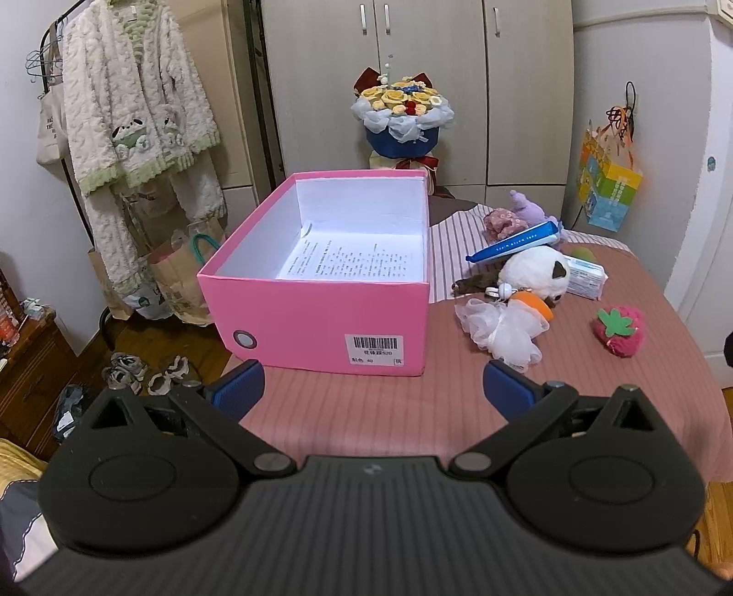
| closer one (the box seen at column 320, row 316, the point at column 594, row 322) | the box seen at column 320, row 316 |
| the point at column 377, row 202 camera depth | 20.2 inches |
| 3D dist the point at column 381, row 201 to the box seen at column 320, row 316 | 11.1 inches |
